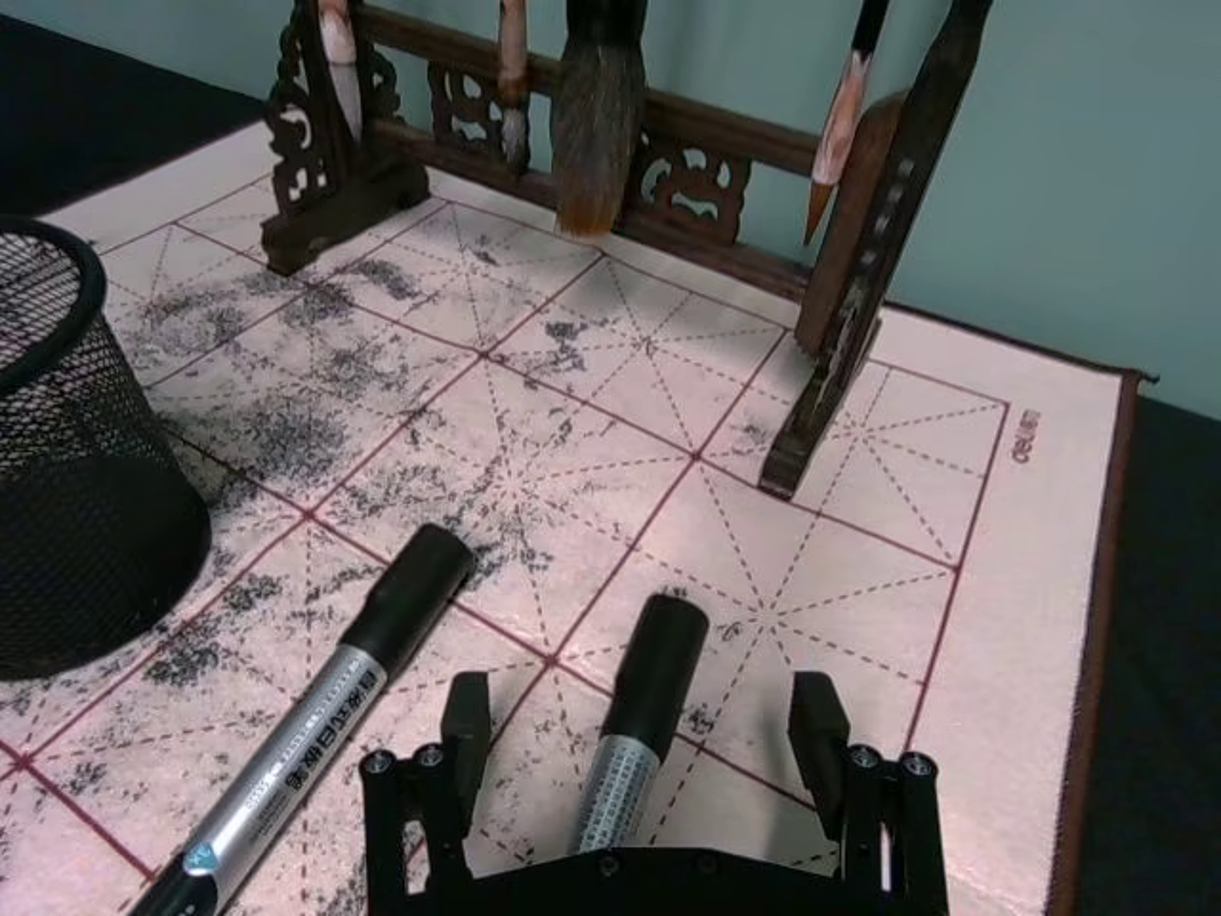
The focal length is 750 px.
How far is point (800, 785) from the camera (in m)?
0.207
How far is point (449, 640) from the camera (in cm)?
23.2
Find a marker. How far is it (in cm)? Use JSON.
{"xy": [197, 886], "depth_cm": 17.0}
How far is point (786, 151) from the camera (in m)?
0.248
